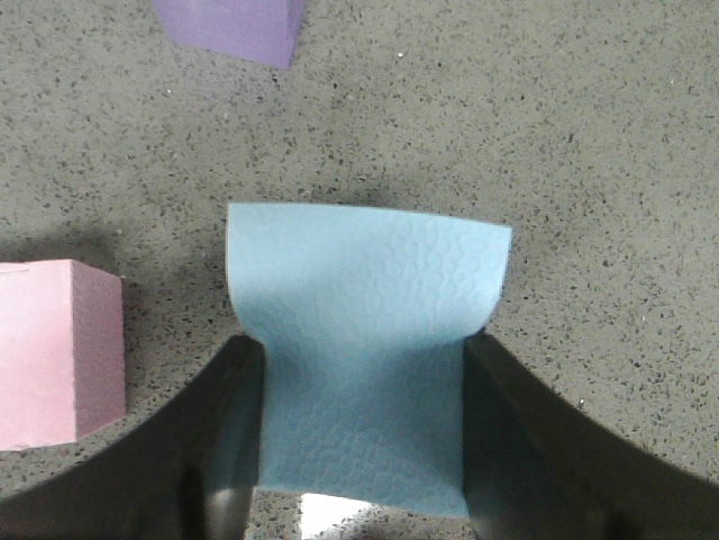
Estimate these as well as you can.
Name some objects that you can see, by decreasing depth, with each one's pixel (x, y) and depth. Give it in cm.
1. purple box: [258, 30]; 24.0 cm
2. pink box: [62, 369]; 18.0 cm

